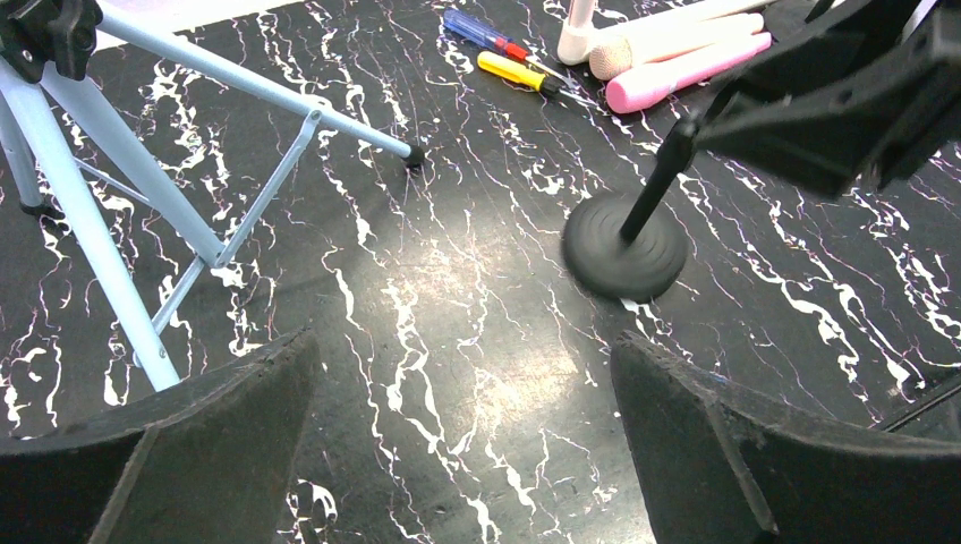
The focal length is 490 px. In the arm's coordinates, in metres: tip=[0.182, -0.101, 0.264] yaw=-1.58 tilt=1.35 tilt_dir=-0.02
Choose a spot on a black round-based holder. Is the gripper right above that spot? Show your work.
Black round-based holder: pixel (626, 240)
Where the gripper would land: (451, 451)
Error right in the picture: about 0.153 m
Error up in the picture: about 0.180 m
Picture right, in the arm's axes = (cos(yaw), sin(yaw)) = (cos(-1.58), sin(-1.58)) = (-0.009, -1.000)
Picture up, in the arm's axes = (-sin(yaw), cos(yaw)) = (1.000, -0.009)
Move = error right * picture right + error up * picture up = 0.153 * (-0.009, -1.000) + 0.180 * (1.000, -0.009) = (0.179, -0.155) m
New position = tip + move = (0.182, -0.101) + (0.179, -0.155) = (0.361, -0.256) m
Length of the move = sqrt(0.179^2 + (-0.155)^2) = 0.237 m
Lined up (within 0.02 m)? 0.237 >= 0.02, so no
